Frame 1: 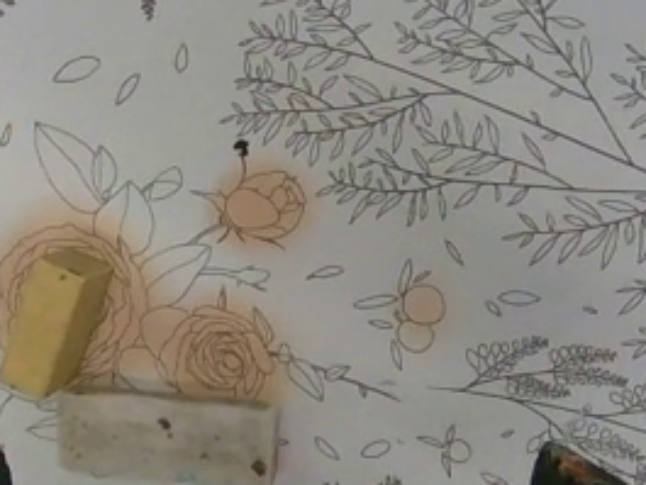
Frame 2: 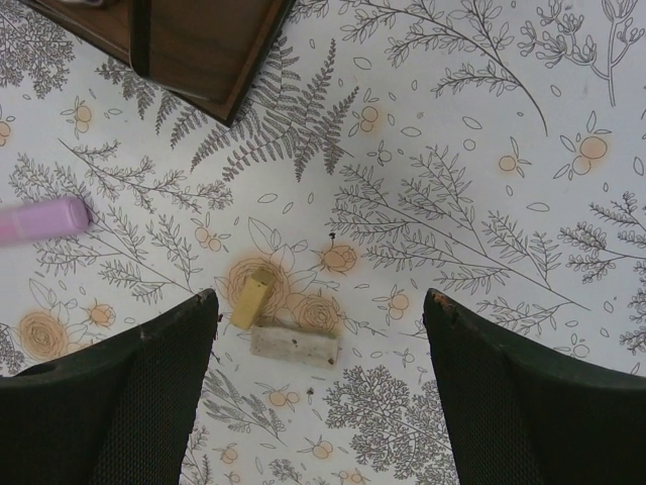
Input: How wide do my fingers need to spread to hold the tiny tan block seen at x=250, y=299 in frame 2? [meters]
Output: 0.017 m.
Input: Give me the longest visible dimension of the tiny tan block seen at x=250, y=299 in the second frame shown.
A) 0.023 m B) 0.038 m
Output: B)
